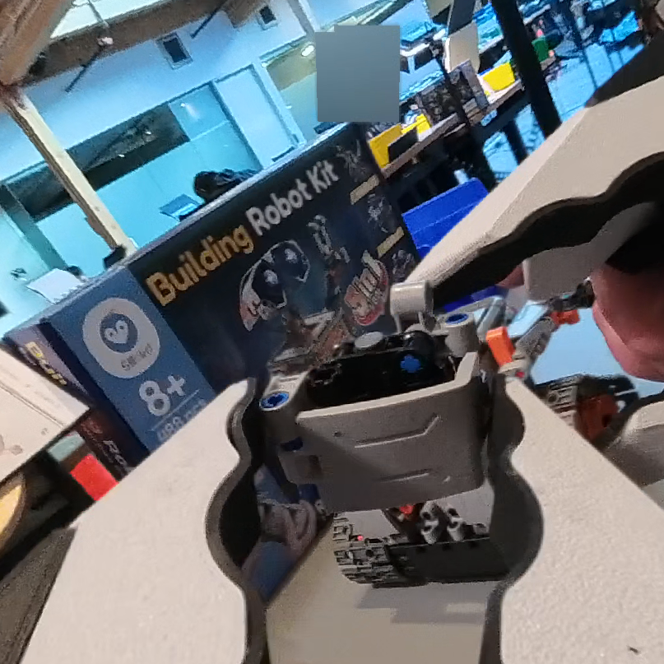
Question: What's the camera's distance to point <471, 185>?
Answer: Somewhere near 795mm.

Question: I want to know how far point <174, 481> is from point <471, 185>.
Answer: Roughly 743mm in a straight line.

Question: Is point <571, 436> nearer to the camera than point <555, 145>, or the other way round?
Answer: Pretty sure it's point <571, 436>.

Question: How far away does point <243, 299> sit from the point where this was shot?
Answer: About 460mm.

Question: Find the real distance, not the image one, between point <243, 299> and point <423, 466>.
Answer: Roughly 345mm.

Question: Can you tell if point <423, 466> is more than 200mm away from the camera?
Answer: No

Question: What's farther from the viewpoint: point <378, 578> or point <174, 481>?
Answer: Farther: point <378, 578>

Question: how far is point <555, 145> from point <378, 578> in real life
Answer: Best guess: 273mm.

